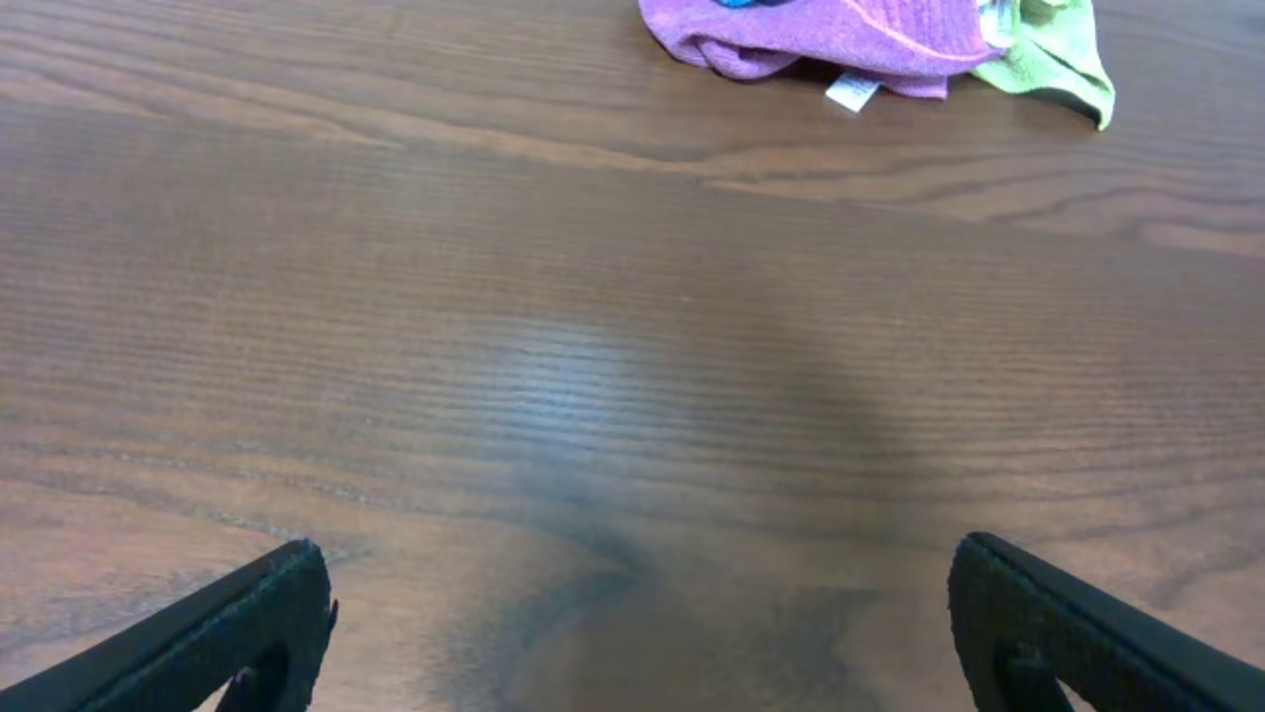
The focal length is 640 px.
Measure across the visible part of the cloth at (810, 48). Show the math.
Physical size: about 18.5 cm
Opposite edges: (667, 48), (991, 48)
Apparent size = 991 - 667 = 324 px
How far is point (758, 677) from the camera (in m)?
0.185
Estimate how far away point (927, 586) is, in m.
0.206
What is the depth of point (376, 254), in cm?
25.4
